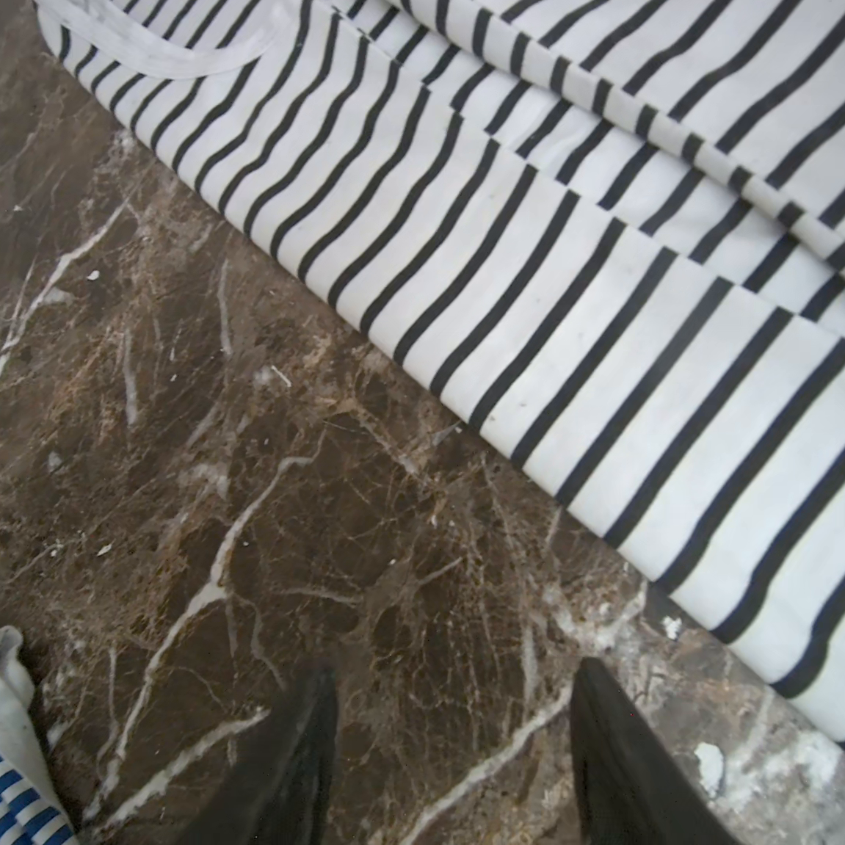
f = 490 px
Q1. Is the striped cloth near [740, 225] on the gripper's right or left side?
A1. Right.

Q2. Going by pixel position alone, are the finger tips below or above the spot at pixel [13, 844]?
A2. Above.

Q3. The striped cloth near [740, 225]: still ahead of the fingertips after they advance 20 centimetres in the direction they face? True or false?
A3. False.

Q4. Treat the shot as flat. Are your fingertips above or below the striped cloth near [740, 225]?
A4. Below.

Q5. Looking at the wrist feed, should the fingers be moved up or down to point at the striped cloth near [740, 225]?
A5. Up.

